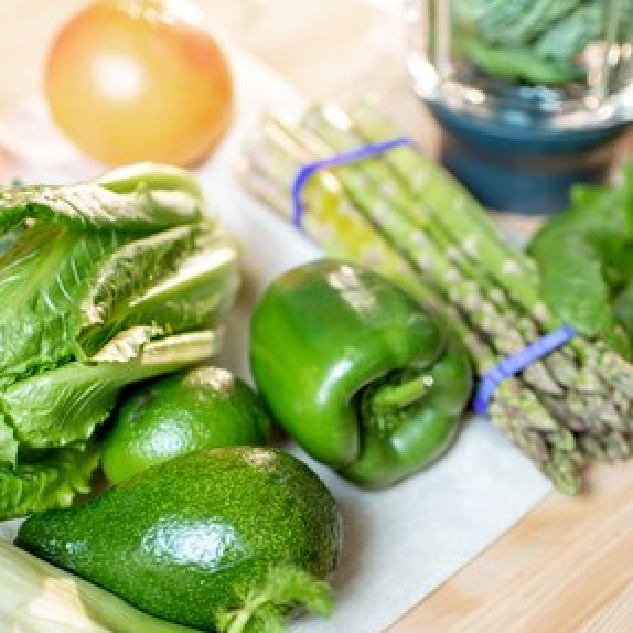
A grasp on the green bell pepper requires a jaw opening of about 7.7 centimeters.
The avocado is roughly 6.7 centimeters across.
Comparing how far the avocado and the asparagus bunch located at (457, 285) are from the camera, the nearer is the avocado.
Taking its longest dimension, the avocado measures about 12.2 centimeters.
